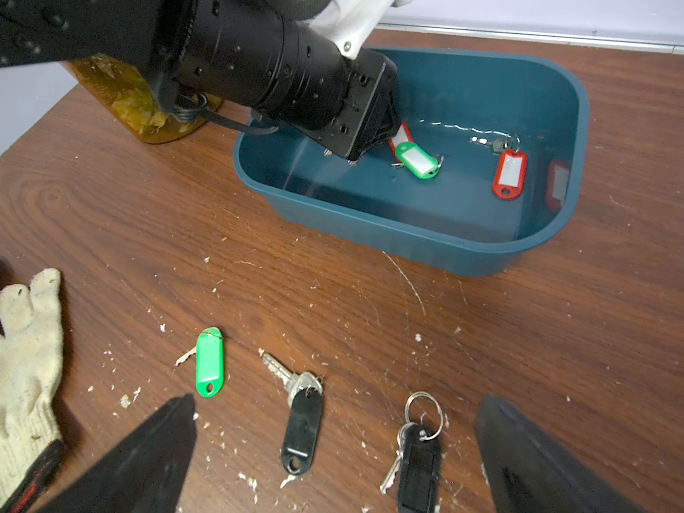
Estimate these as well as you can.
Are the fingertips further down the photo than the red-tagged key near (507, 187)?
Yes.
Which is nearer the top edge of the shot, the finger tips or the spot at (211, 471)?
The finger tips.
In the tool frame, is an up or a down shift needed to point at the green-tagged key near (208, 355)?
Down.
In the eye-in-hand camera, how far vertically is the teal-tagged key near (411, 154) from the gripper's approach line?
27 millimetres up.
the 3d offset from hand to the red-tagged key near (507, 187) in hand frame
155 millimetres to the right; 11 millimetres up; 187 millimetres forward.
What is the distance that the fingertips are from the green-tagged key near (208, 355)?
186 millimetres.
